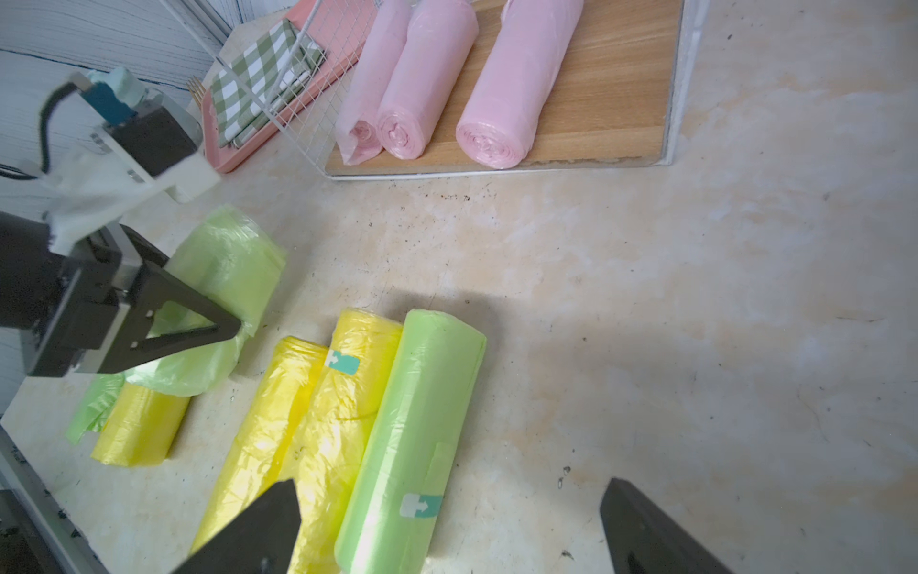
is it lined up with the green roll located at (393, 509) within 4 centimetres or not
no

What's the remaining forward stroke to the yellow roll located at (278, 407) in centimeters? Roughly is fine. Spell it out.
nine centimetres

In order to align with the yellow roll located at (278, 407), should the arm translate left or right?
left

